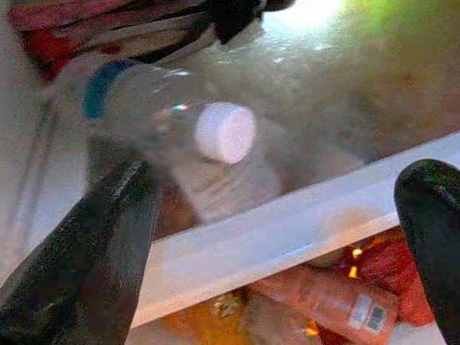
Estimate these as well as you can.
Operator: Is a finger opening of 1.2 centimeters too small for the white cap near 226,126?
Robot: Yes.
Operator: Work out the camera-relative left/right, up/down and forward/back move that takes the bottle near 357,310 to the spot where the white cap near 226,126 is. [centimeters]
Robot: Left by 9.7 centimeters, up by 13.7 centimeters, back by 13.8 centimeters.
